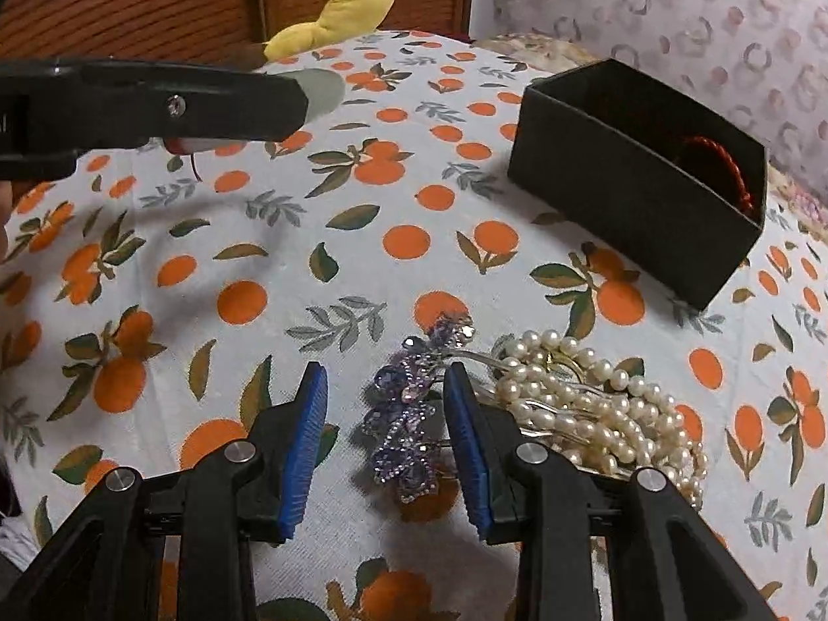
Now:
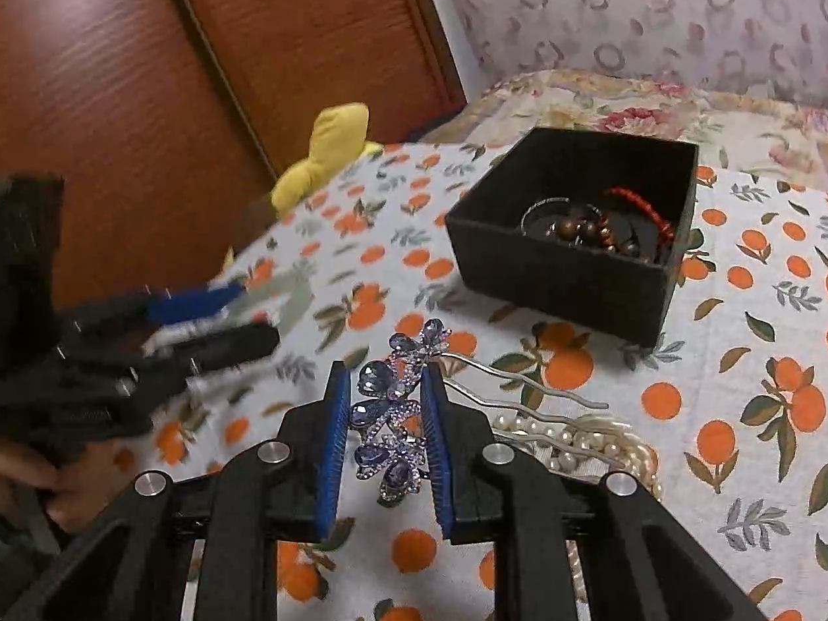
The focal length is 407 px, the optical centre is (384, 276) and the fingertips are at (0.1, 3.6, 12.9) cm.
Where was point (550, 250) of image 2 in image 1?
[642, 160]
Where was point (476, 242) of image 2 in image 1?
[554, 125]
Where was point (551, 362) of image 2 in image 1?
[602, 288]
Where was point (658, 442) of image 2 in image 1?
[703, 410]
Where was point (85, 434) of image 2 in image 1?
out of view
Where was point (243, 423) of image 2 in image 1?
[187, 263]
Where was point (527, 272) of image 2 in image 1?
[600, 179]
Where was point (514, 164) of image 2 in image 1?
[583, 81]
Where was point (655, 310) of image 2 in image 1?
[726, 267]
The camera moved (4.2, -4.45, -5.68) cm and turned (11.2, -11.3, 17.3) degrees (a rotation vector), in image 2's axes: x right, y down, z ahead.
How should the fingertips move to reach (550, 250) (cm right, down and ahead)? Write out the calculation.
Match in image 1: (642, 160)
Lens distortion: too large to triangulate
Depth ≈ 18.6 cm
Right of the camera ≈ 8.1 cm
Down from the camera ≈ -1.2 cm
From the fingertips = (right, down, depth) - fingertips = (8.1, -1.2, 18.6) - (0.1, 3.6, 12.9) = (8.0, -4.8, 5.7) cm
Would closing now pinch that exact spot? no
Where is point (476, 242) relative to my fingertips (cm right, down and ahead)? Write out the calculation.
Match in image 1: (554, 125)
Lens distortion: too large to triangulate
Depth ≈ 22.2 cm
Right of the camera = (x - centre x) * depth / focal length = (476 - 384) * 22.2 / 407 = 5.0 cm
Down from the camera = (y - centre y) * depth / focal length = (242 - 276) * 22.2 / 407 = -1.9 cm
From the fingertips = (right, down, depth) - fingertips = (5.0, -1.9, 22.2) - (0.1, 3.6, 12.9) = (4.9, -5.5, 9.3) cm
Would closing now pinch that exact spot? no
